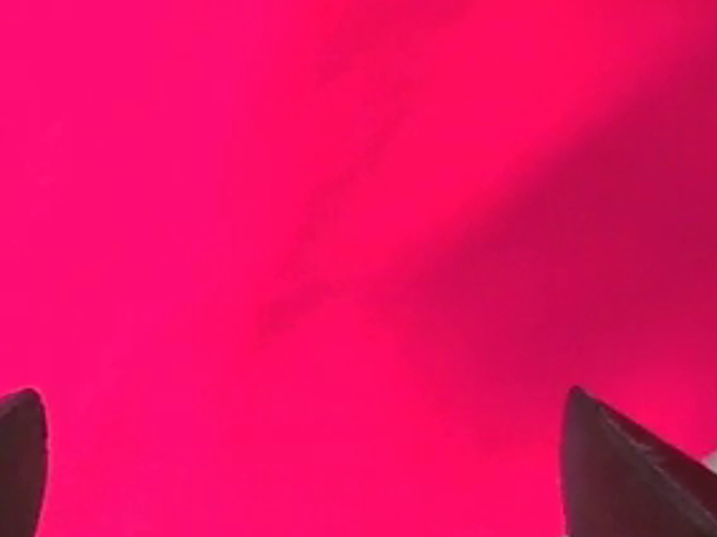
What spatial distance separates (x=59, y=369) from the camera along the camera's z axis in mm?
217

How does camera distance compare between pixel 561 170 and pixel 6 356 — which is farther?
pixel 6 356

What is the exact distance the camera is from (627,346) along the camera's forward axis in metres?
0.188

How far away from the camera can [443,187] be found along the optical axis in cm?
19.3

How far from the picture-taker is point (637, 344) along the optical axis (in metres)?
0.188

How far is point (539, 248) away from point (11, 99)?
0.116m

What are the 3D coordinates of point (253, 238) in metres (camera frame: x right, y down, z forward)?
(-0.022, -0.006, 0.203)

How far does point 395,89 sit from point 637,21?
46 mm

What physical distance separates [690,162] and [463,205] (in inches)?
1.65

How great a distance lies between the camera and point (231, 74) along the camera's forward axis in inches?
7.87

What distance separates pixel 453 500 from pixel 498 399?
0.023 m

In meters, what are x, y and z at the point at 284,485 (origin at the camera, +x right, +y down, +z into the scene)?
(-0.016, 0.046, 0.208)

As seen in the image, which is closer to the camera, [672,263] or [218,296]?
[672,263]

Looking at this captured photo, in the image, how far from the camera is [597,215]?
187 mm

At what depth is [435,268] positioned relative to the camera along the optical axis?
0.195 meters

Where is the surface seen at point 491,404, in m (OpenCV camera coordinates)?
(0.026, 0.027, 0.196)

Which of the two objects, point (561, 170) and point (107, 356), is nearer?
point (561, 170)

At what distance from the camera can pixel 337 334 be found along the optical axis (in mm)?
202

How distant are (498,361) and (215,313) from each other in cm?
5.9

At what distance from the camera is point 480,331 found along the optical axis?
0.638 feet
